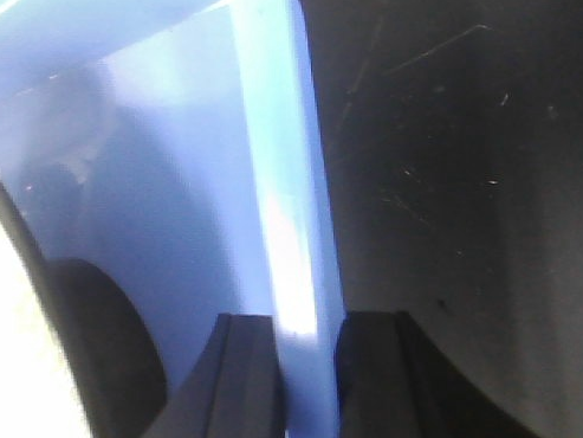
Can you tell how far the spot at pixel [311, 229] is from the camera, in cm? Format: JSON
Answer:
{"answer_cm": 9.9}
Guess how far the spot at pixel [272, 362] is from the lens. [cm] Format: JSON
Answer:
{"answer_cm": 9.2}
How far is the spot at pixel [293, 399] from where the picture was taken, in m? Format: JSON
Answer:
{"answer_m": 0.095}
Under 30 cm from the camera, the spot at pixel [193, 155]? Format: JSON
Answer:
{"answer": true}
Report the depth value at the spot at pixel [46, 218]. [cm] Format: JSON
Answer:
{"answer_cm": 22.4}
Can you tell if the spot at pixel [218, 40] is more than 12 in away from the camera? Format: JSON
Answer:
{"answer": false}
